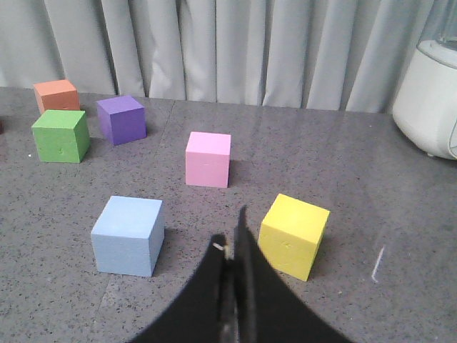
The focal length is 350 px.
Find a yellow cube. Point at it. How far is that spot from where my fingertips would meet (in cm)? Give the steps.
Where the fingertips would meet: at (235, 259), depth ~ 11.7 cm
Yellow cube: at (293, 226), depth ~ 37.6 cm
Forward = object depth - fingertip depth = 37.6 - 11.7 = 25.9 cm
Right of the fingertips ~ 6.8 cm
Down from the fingertips ~ 3.6 cm
Distance = sqrt(forward**2 + right**2 + down**2) = sqrt(25.9**2 + 6.8**2 + 3.6**2) = 27.0 cm
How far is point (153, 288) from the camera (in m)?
0.371
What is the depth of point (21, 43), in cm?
72.8
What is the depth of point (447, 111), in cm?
57.3
